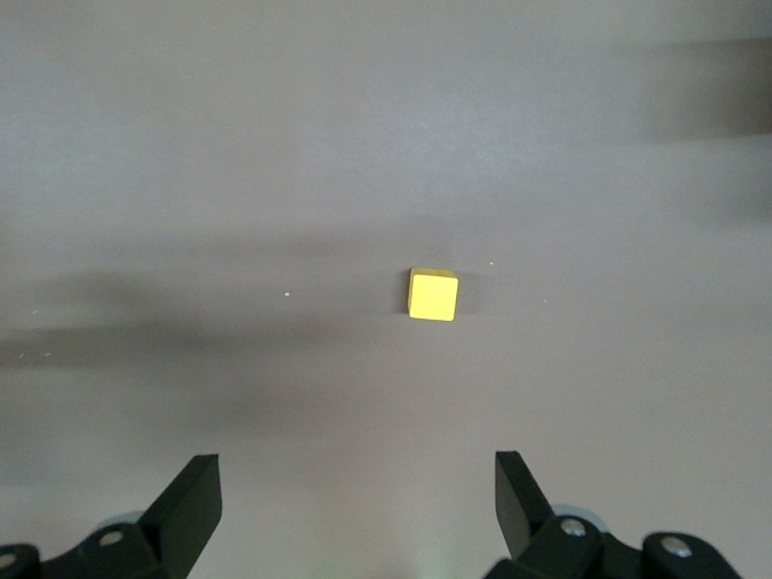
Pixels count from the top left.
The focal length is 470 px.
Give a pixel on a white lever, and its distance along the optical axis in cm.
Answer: Not found.
